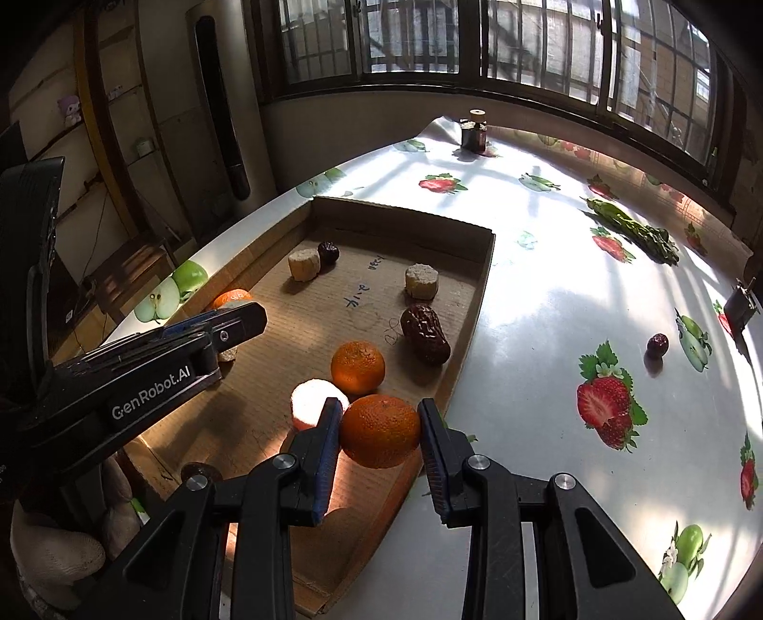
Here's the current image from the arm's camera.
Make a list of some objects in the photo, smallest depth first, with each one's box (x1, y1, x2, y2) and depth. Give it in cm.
white round object: [290, 379, 349, 430], 14.8 cm
dried red date: [400, 304, 451, 365], 18.7 cm
white round object: [405, 264, 439, 300], 22.4 cm
white round object: [288, 248, 320, 282], 24.5 cm
beige cylindrical piece: [469, 109, 486, 123], 45.8 cm
small dark glass bottle: [460, 109, 487, 154], 48.6 cm

